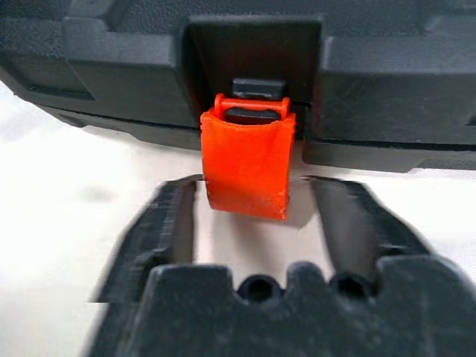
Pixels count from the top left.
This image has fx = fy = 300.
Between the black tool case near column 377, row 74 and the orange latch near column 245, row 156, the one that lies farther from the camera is the orange latch.
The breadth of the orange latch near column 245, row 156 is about 1.0 inches.
